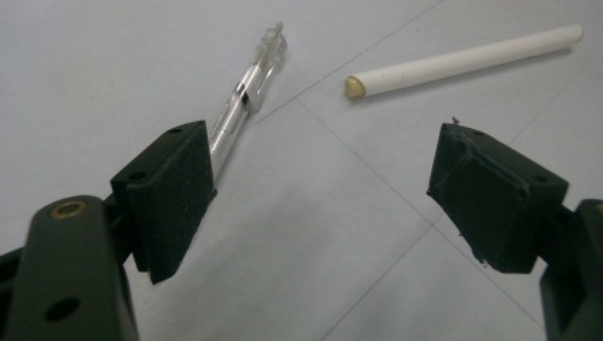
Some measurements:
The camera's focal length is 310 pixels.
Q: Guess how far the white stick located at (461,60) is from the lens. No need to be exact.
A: 17 cm or so.
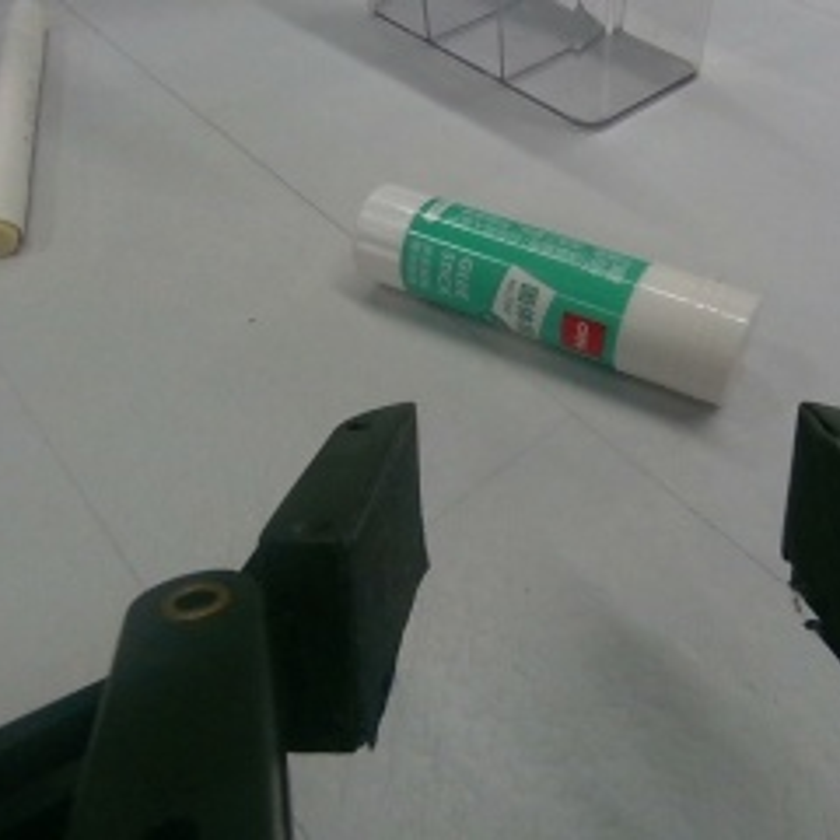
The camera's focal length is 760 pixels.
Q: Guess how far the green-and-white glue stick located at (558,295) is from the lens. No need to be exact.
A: 17 cm or so.
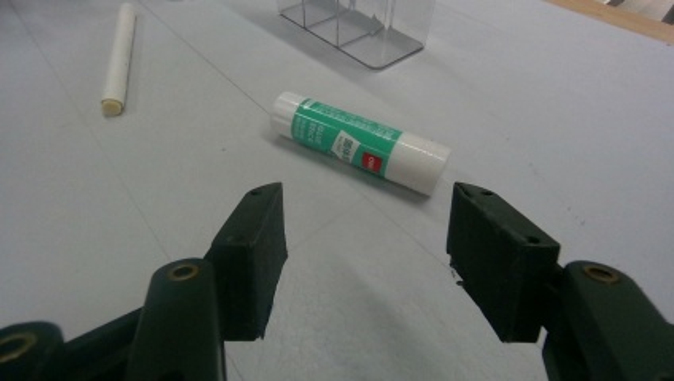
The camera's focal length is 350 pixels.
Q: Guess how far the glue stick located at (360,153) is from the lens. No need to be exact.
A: 17 cm or so.
